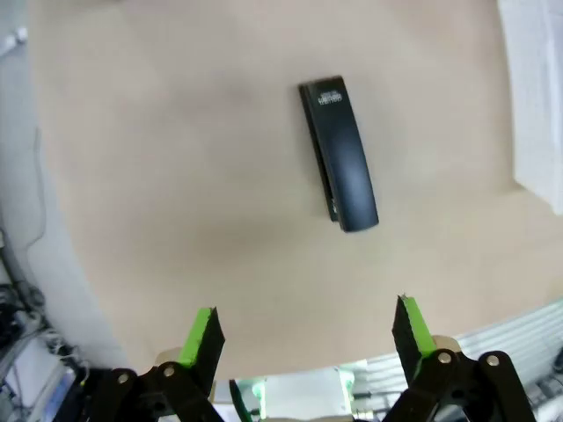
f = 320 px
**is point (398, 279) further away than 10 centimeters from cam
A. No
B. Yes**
B

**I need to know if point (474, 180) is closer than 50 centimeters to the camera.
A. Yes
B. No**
A

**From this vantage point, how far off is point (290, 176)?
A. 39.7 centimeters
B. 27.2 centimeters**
B

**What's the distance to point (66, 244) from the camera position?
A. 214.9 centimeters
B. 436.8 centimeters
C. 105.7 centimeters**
C

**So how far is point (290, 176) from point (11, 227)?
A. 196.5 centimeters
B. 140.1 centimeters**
B

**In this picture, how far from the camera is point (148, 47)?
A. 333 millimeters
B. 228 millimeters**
B

